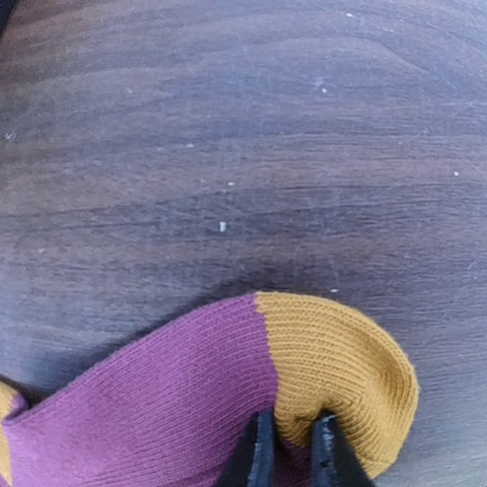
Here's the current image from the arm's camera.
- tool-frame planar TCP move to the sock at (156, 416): Left by 4.0cm and up by 0.4cm
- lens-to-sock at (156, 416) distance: 8.8cm
